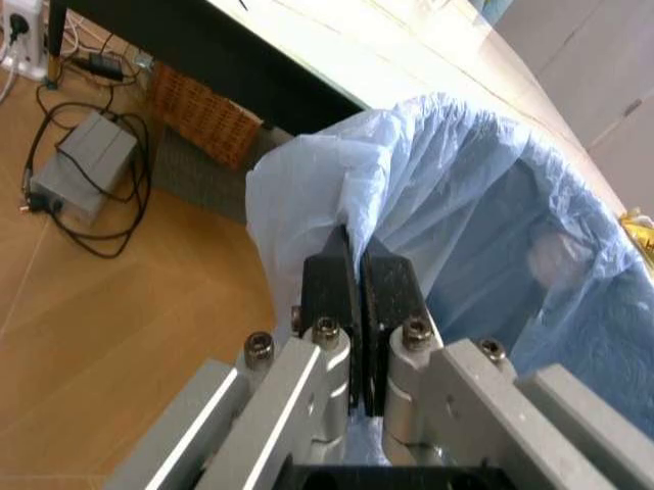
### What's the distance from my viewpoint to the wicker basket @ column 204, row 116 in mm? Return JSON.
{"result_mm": 933}

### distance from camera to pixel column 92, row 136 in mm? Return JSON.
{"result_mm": 897}

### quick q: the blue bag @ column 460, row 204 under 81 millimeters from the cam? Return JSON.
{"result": false}

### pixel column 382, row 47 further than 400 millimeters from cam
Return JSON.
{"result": false}

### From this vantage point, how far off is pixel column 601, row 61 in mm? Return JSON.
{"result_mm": 1303}

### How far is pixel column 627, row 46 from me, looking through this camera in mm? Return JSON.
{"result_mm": 1237}

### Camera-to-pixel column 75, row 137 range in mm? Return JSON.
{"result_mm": 866}

